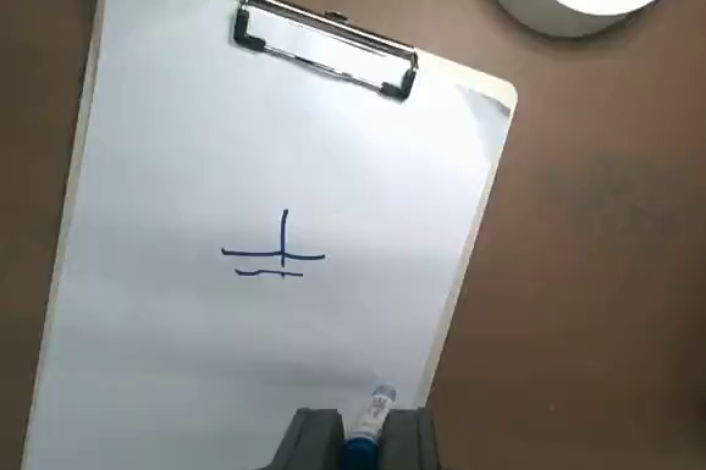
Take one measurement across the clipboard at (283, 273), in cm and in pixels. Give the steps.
True size ≈ 22.1 cm
Edge pixels: (60, 237), (454, 301)
Size in the image = sqrt((454 - 60)^2 + (301 - 237)^2) = 399 px
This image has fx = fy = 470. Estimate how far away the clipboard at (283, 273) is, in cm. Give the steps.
Depth = focal length * true size / size in the image = 470 * 22.1 / 399 = 26.0 cm
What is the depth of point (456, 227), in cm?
28.4
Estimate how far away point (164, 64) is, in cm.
23.7
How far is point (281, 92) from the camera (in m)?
0.25
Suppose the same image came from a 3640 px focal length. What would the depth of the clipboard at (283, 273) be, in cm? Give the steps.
Depth = focal length * true size / size in the image = 3640 * 22.1 / 399 = 201.6 cm
